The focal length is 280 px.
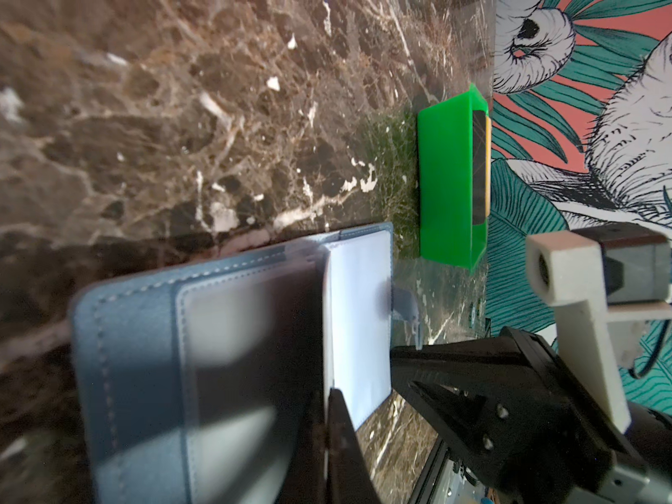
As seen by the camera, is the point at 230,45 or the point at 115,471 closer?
the point at 115,471

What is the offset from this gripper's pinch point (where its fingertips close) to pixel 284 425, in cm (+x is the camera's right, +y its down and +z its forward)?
(-1.4, 1.2, 1.1)

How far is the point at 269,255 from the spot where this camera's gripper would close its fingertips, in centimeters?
5.0

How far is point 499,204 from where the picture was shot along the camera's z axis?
26.79 inches

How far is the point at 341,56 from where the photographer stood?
13.5 centimetres

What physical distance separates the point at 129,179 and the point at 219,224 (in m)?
0.026

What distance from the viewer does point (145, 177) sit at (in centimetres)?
6.8

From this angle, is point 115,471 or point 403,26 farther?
point 403,26

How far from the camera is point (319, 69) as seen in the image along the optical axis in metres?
0.122

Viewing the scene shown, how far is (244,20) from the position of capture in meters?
0.089

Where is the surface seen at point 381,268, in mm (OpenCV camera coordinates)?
(26, 8, 168)

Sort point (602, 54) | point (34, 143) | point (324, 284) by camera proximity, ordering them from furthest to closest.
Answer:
point (602, 54), point (324, 284), point (34, 143)

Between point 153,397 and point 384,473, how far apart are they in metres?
0.197

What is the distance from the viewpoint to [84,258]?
59mm

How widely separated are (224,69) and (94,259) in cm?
6.2

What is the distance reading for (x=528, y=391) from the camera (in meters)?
0.152

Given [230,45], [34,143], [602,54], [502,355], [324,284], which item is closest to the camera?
[34,143]

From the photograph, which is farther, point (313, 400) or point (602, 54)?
point (602, 54)

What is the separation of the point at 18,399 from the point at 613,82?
2.781 feet

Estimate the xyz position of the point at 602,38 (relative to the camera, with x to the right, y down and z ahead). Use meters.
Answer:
(0.519, -0.390, 0.560)

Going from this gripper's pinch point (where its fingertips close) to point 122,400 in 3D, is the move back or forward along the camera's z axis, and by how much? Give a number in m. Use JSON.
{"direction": "back", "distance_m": 0.033}

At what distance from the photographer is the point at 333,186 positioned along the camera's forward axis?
13.5 centimetres

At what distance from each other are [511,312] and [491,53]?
20.56 inches

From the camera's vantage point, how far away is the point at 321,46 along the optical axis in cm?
12.2

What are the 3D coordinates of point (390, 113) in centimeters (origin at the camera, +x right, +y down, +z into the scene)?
(3.5, -8.6, 18.5)

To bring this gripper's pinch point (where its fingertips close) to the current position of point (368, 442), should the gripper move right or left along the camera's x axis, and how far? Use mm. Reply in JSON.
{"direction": "right", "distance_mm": 25}

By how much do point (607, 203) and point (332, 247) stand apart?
702mm
